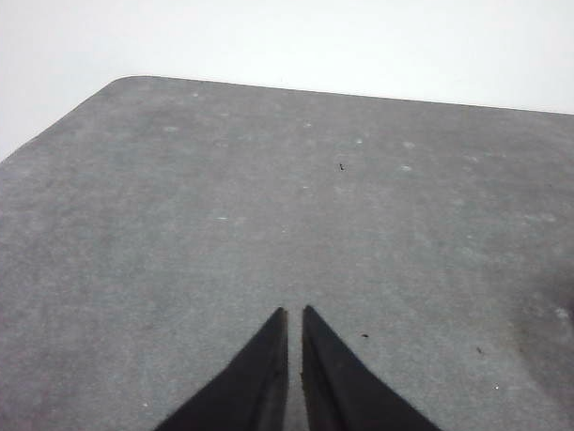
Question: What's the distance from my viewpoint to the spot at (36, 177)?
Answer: 41.5 centimetres

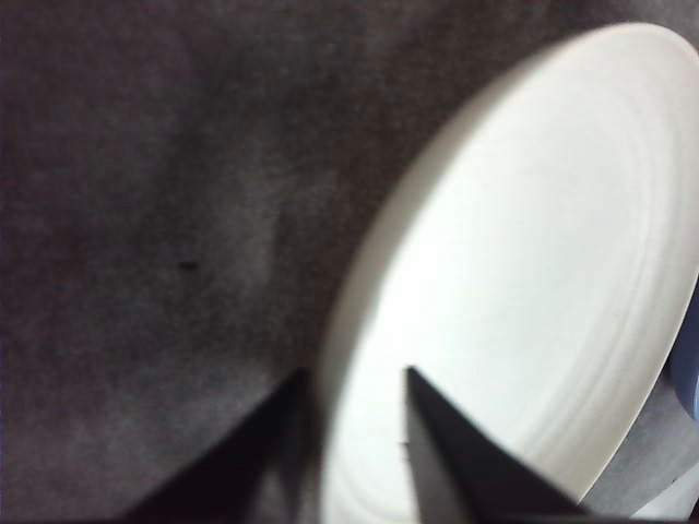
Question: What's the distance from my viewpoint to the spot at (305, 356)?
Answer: 13.8 centimetres

